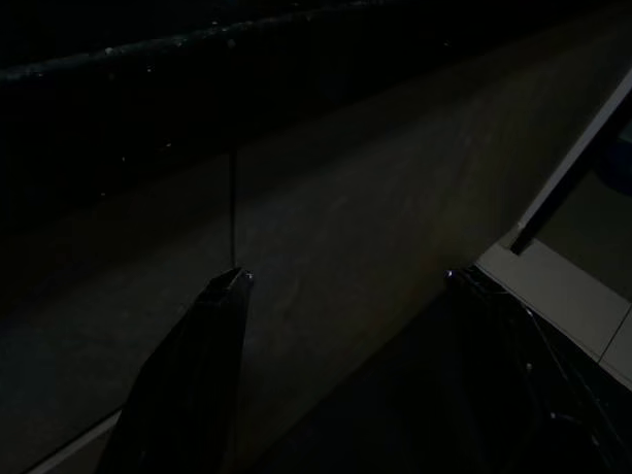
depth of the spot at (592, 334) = 41.1 in
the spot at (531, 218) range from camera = 43.7 in
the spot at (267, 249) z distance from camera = 11.1 in
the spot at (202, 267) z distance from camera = 9.6 in
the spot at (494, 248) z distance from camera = 46.5 in
